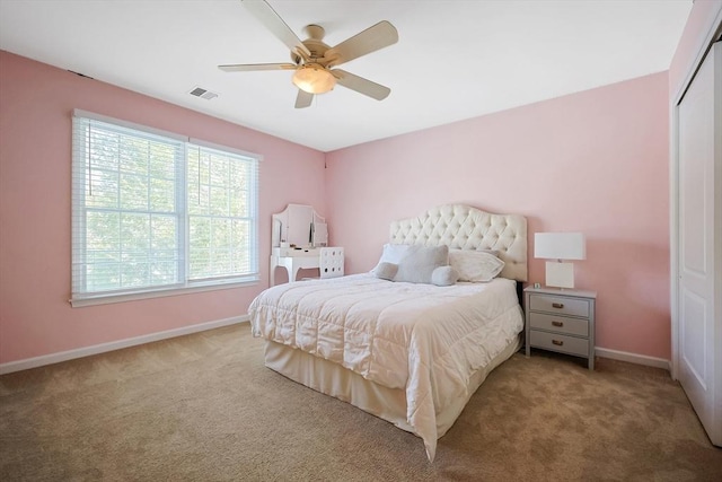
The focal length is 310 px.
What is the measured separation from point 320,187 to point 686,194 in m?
4.43

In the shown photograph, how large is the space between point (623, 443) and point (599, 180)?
2.33 meters

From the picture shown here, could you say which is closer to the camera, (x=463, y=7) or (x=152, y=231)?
(x=463, y=7)

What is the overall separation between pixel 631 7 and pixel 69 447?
14.1 feet

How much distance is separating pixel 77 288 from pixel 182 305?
0.98 metres

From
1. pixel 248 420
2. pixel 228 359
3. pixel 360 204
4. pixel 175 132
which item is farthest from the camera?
pixel 360 204

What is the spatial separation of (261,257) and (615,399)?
407 cm

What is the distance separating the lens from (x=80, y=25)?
2.25 meters

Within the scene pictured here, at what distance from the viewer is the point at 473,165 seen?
382 centimetres

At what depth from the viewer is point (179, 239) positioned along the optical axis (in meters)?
3.68

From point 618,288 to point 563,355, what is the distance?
0.82 meters

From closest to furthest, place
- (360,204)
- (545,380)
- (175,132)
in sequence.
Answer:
(545,380) < (175,132) < (360,204)

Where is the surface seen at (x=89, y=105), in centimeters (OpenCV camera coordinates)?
(-265, -132, 302)

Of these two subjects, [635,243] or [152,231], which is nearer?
[635,243]

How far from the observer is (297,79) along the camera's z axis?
220 cm

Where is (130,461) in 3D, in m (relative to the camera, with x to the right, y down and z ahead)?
(-1.19, 1.13, 1.59)

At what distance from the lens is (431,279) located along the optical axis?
3.03 metres

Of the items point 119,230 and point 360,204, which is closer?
point 119,230

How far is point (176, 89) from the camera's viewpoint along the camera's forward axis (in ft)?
10.6

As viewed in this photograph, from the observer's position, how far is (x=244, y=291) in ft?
14.1

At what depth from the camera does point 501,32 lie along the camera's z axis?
2.26 metres

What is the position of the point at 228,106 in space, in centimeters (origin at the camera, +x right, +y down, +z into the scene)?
(-156, -158, 363)

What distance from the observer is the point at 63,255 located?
2.88 metres
